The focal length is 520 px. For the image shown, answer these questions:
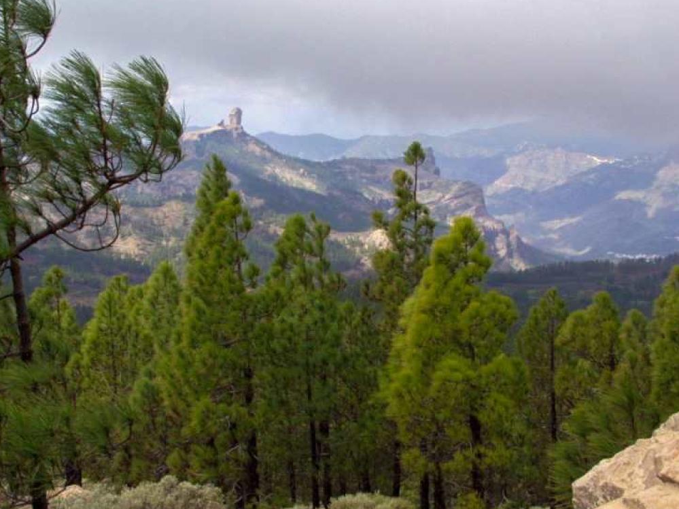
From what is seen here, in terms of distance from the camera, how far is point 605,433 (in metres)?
10.3

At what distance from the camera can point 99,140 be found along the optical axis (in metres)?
5.68

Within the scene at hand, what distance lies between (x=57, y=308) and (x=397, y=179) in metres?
14.8

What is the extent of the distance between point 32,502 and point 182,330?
9.65m

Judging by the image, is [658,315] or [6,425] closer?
[6,425]

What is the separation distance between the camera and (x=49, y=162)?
5878 millimetres

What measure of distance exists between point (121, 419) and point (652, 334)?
61.0 feet

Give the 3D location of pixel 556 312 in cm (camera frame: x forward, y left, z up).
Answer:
(2431, -994, -264)

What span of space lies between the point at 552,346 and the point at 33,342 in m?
22.2

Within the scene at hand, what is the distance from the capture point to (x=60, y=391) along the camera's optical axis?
21.4 ft

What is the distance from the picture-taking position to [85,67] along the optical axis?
218 inches

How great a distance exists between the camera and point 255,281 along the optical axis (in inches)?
667

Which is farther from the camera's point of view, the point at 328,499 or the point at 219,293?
the point at 328,499

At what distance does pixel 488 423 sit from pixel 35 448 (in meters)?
9.29

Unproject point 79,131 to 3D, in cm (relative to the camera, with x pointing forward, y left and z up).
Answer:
(566, 284, 134)

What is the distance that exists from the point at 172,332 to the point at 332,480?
15.5m

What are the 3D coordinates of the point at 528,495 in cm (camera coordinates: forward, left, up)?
(3328, -1179, -1506)

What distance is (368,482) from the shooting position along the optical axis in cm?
2361

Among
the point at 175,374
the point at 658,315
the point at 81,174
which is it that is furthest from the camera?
the point at 658,315

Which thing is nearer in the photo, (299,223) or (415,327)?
(415,327)

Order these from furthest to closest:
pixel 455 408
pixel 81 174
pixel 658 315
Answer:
pixel 658 315 > pixel 455 408 > pixel 81 174

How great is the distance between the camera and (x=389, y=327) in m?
21.2

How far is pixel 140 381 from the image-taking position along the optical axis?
14.1m
